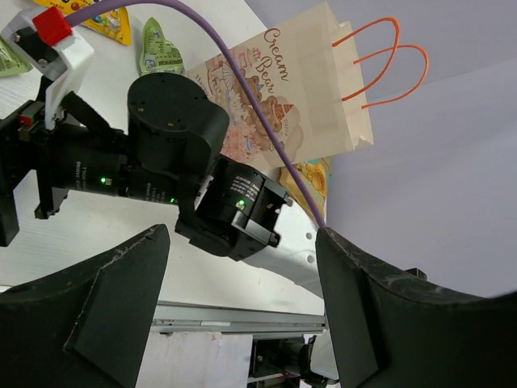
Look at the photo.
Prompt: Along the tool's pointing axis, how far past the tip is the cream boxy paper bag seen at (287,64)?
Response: 36.4 centimeters ahead.

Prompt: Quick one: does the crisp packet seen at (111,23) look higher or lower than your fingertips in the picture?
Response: In the picture, the crisp packet seen at (111,23) appears higher than the fingertips.

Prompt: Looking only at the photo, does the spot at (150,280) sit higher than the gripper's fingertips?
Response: No.

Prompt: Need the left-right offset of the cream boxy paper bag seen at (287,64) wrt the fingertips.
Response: It comes to 5.5 centimeters right.

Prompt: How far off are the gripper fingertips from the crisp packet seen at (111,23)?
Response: Distance is 44.4 centimeters.

